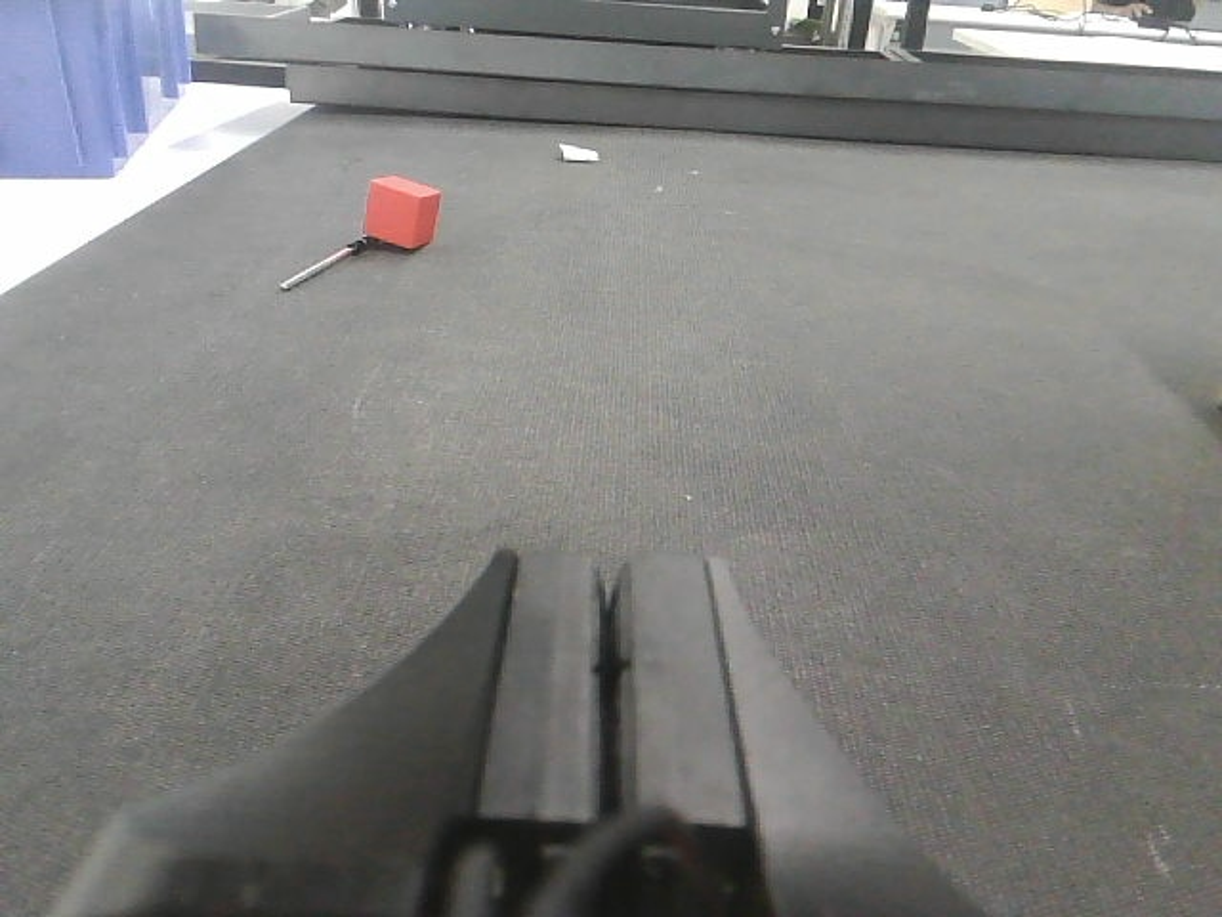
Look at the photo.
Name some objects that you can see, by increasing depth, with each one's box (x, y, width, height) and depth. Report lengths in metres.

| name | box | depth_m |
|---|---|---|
| red cube | [365, 176, 76, 72] | 0.593 |
| blue plastic bin | [0, 0, 189, 178] | 0.763 |
| small white object | [559, 143, 41, 19] | 0.839 |

